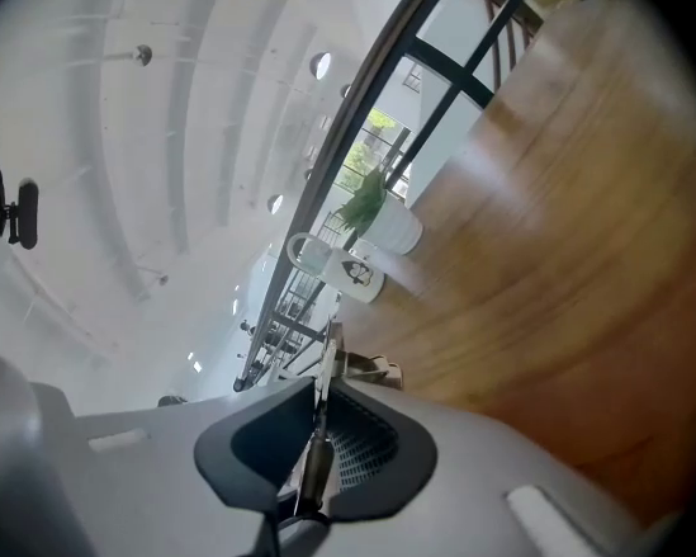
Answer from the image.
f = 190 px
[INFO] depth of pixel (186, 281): 326.2 centimetres
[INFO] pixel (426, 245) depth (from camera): 32.1 centimetres
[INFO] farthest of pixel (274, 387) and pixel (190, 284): pixel (190, 284)
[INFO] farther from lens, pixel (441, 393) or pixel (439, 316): pixel (439, 316)
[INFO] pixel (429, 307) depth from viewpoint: 24.5 centimetres
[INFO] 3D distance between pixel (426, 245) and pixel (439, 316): 14.5 centimetres
